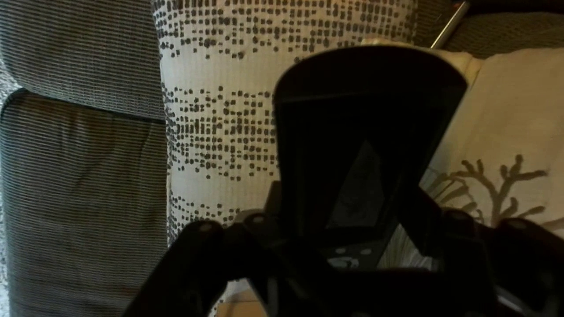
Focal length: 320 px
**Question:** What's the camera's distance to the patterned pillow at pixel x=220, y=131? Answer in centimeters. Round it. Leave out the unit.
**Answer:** 32

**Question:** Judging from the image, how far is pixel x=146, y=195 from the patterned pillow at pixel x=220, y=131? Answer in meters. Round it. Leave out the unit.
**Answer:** 0.27

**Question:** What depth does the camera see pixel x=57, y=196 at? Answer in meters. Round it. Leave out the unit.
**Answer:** 0.51

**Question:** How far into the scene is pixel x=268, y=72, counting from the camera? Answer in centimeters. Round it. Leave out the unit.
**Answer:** 31

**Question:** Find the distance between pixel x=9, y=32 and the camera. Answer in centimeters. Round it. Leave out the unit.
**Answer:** 42

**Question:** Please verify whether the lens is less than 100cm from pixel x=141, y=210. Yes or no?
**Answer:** Yes

